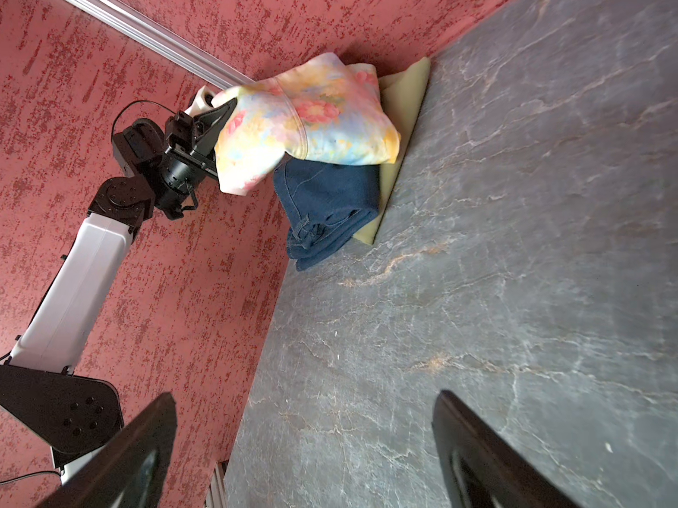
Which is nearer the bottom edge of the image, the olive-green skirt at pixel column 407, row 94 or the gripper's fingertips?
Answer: the gripper's fingertips
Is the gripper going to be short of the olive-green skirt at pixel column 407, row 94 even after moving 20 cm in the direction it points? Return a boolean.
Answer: true
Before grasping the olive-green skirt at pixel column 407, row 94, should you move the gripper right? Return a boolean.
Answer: true
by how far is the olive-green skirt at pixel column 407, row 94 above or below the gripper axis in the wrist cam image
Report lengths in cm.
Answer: 8.1 cm up
